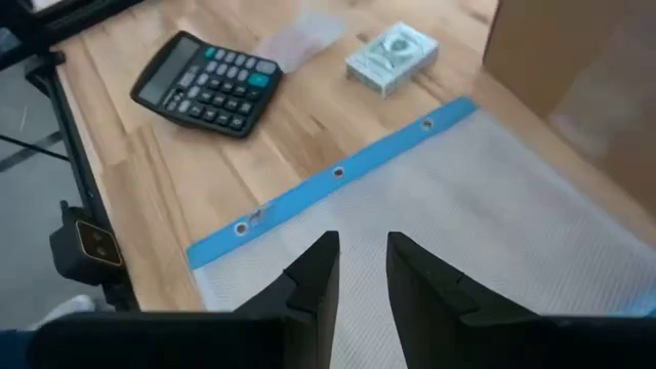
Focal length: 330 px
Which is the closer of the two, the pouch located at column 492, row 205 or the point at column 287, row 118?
Between the pouch located at column 492, row 205 and the point at column 287, row 118, the lens is nearest to the pouch located at column 492, row 205.
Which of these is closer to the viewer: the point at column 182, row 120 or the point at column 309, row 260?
Comparing how far the point at column 182, row 120 and the point at column 309, row 260 are from the camera, the nearer is the point at column 309, row 260.
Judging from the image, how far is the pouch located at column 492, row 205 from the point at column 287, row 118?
The distance from the pouch located at column 492, row 205 to the point at column 287, row 118 is 23.3cm.
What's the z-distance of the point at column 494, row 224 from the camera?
The image puts the point at column 494, row 224 at a depth of 29.2cm.
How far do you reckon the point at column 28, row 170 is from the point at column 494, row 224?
A string stretched from the point at column 28, row 170 to the point at column 494, row 224 would measure 175.5cm.
